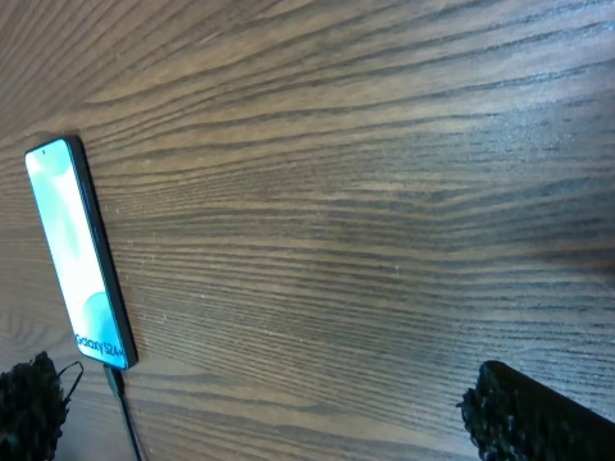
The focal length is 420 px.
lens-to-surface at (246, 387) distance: 8.3 inches.
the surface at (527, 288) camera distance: 5.0 inches.
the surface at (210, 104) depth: 7.0 inches.
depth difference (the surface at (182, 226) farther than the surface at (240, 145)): 1.4 inches.
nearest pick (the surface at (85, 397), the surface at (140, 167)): The surface at (140, 167).
